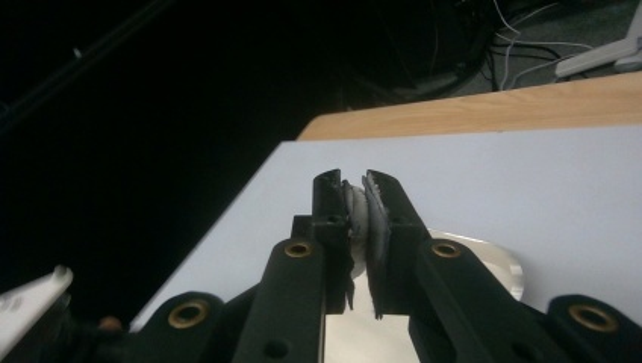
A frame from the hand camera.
[INFO] the point at (601, 23) compared to the point at (514, 46), nearer: The point at (601, 23)
[INFO] the point at (465, 141) compared to the point at (632, 248), nearer: The point at (632, 248)
[INFO] the point at (29, 183) compared to the point at (507, 247), nearer: The point at (507, 247)
[INFO] the point at (114, 247) distance from lens: 904 millimetres
[INFO] estimated 3D distance, the point at (601, 23) to the point at (465, 141): 1449 millimetres
[INFO] point-to-point distance the point at (29, 183)–the point at (114, 247): 250 millimetres
